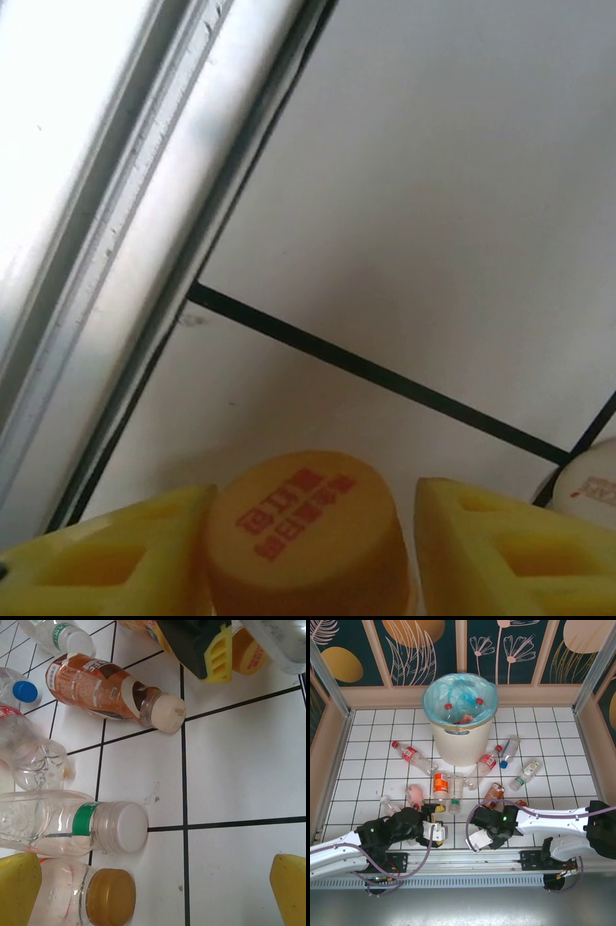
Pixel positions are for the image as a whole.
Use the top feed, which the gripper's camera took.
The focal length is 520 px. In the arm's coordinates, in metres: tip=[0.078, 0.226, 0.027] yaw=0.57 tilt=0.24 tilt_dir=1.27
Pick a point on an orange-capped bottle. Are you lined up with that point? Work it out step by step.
Orange-capped bottle: at (302, 512)
Where the gripper would land: (315, 508)
Error right in the picture: about -0.004 m
Error up in the picture: about 0.011 m
Picture right, in the arm's axes = (cos(yaw), sin(yaw)) = (cos(0.57), sin(0.57)) = (0.842, 0.540)
Picture up, in the arm's axes = (-sin(yaw), cos(yaw)) = (-0.540, 0.842)
Move = error right * picture right + error up * picture up = -0.004 * (0.842, 0.540) + 0.011 * (-0.540, 0.842) = (-0.009, 0.007) m
New position = tip + move = (0.078, 0.226) + (-0.009, 0.007) = (0.069, 0.233) m
Distance to move = sqrt((-0.009)^2 + 0.007^2) = 0.011 m
Lined up (within 0.02 m)? 0.011 < 0.02, so yes
